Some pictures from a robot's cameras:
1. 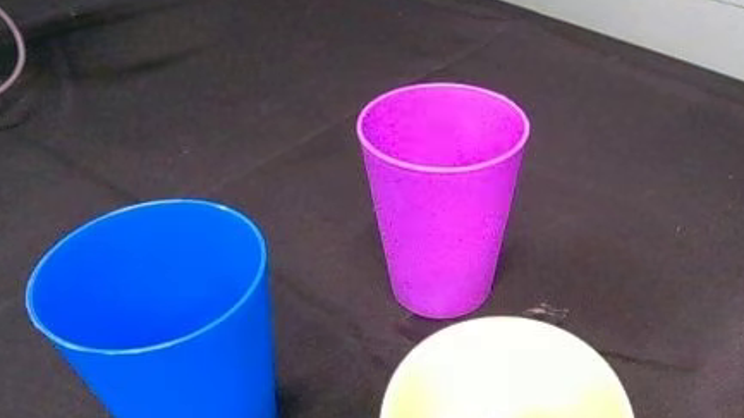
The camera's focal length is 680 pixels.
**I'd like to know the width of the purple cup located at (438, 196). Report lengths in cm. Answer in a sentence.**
The purple cup located at (438, 196) measures 5.4 cm across.

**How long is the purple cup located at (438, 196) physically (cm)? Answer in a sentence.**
Physically, the purple cup located at (438, 196) is about 9.4 cm in length.

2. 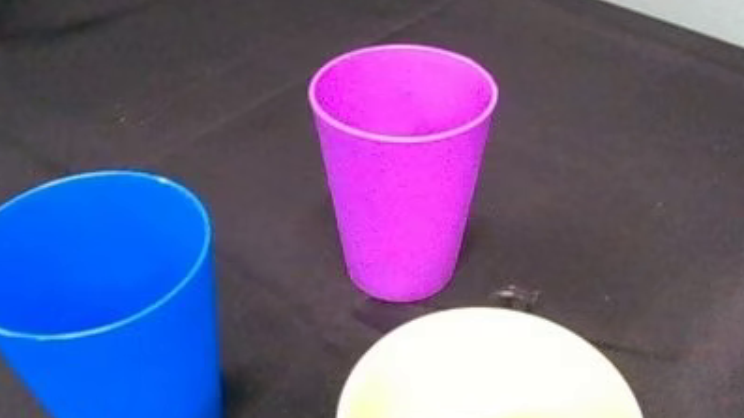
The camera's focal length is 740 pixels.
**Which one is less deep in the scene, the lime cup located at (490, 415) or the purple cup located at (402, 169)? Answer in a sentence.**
The lime cup located at (490, 415) and the purple cup located at (402, 169) differ in depth, and the closer of them is the lime cup.

